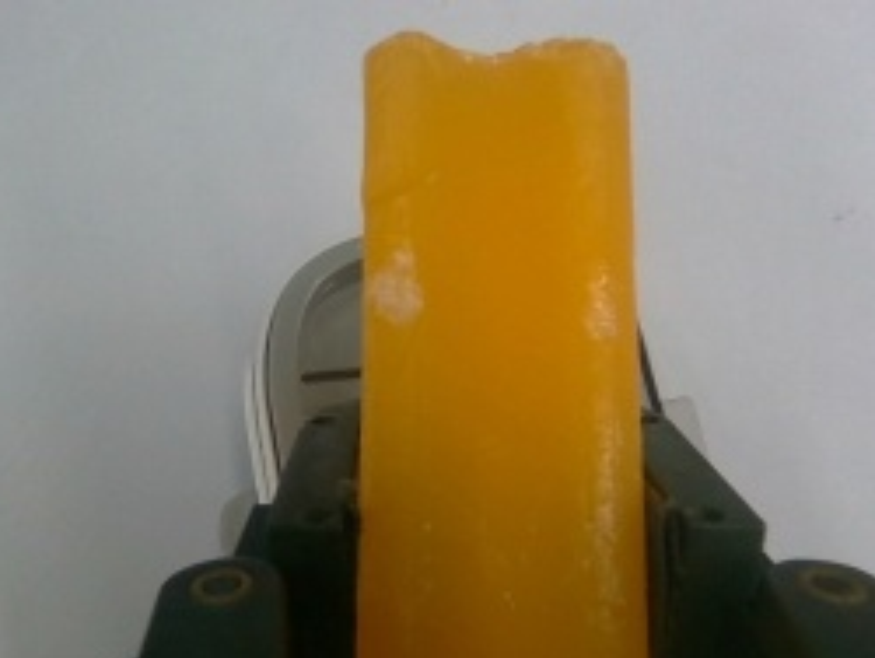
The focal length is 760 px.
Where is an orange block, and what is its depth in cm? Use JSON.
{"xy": [498, 435], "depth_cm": 7.6}
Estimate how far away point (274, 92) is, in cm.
23.0
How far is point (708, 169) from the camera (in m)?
0.237
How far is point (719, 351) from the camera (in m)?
0.226
